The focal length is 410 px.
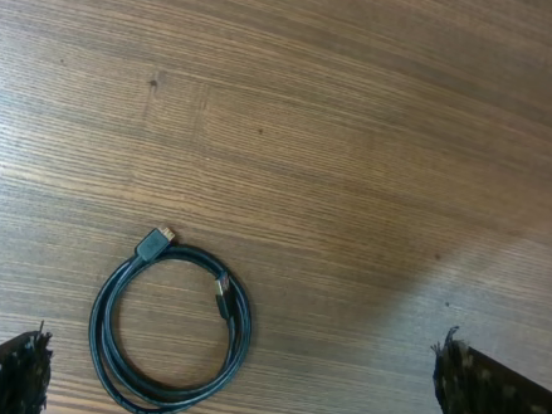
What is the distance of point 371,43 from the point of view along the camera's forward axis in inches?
12.87

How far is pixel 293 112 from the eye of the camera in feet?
1.019

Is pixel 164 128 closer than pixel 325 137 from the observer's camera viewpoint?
Yes

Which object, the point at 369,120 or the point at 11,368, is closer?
the point at 11,368

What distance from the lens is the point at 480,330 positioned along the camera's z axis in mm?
356

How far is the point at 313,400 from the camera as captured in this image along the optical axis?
318 mm

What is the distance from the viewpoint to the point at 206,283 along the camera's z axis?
29.5 centimetres

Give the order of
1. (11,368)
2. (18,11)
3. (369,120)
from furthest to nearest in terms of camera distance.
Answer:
(369,120) > (18,11) > (11,368)

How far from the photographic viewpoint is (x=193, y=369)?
29.3cm

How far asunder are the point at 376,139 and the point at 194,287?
182 millimetres

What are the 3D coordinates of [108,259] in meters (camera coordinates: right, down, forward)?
(-0.117, 0.037, 0.277)

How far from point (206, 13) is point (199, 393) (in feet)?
0.894

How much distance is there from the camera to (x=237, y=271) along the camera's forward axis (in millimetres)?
301

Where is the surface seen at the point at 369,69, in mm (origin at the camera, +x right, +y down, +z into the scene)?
(72, -107, 326)

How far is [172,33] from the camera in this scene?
0.941 feet

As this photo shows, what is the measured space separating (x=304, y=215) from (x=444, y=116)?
0.475 ft

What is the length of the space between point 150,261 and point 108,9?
176 millimetres

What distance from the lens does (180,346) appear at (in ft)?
0.952

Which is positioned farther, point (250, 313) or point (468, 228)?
point (468, 228)

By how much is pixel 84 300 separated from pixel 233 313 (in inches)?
4.11

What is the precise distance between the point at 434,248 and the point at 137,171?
242mm

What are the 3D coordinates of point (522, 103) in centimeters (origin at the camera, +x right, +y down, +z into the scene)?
(21.1, -8.8, 36.4)

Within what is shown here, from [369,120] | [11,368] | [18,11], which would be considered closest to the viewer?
[11,368]
